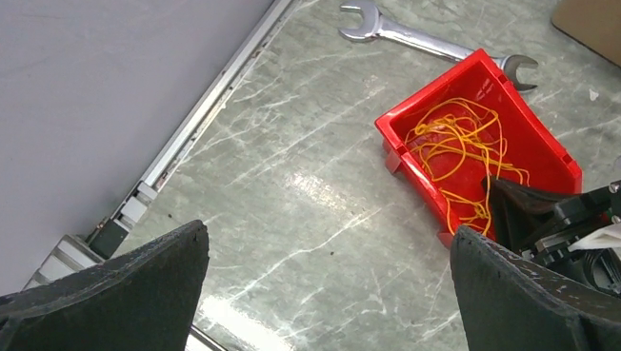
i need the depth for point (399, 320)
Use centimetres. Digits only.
40.0
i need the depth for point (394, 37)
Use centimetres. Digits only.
44.3
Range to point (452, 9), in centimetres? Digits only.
44.6
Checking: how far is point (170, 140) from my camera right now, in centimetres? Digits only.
46.7
